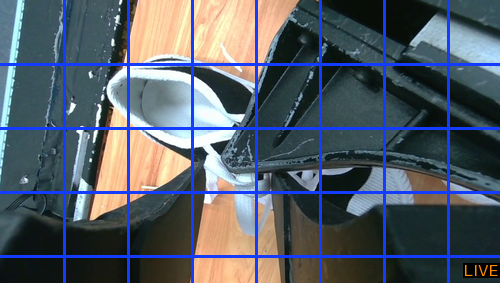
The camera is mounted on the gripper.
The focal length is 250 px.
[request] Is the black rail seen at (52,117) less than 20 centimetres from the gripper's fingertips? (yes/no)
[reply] no
